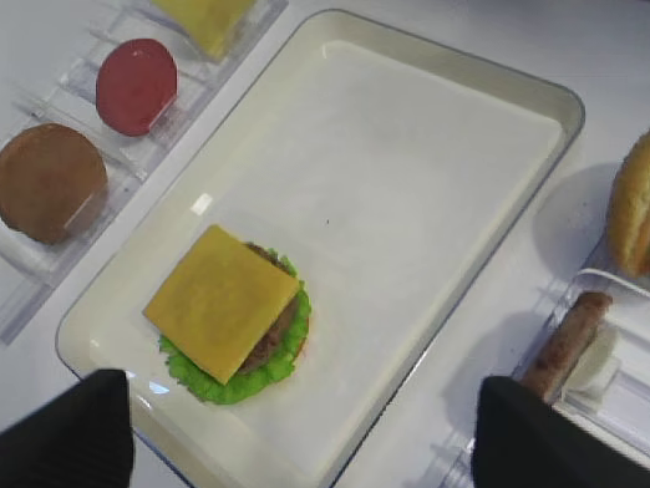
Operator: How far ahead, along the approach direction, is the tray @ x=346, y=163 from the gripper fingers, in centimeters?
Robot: 38.1 cm.
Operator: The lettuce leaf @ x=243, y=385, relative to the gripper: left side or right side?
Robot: Left.
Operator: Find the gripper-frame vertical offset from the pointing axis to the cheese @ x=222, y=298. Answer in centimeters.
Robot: Down 9.6 cm.
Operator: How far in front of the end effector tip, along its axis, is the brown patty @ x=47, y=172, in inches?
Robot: 14.9 in.
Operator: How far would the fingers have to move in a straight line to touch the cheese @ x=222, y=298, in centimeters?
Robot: 29.7 cm.
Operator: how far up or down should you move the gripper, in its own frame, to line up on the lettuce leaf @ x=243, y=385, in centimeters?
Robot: Down 14.8 cm.
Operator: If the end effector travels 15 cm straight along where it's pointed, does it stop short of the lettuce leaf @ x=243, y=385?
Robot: Yes.
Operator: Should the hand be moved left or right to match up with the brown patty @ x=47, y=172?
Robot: Left.
